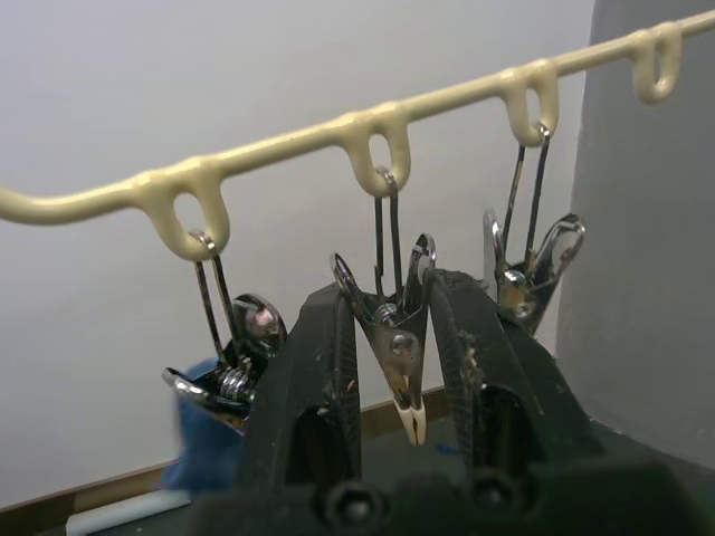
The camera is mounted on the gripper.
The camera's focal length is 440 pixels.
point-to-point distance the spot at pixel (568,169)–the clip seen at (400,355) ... 802 mm.
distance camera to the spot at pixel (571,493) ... 47 mm.
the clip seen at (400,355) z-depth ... 108 mm.
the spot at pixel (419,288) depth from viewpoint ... 103 mm.
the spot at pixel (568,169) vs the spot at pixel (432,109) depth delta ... 660 mm.
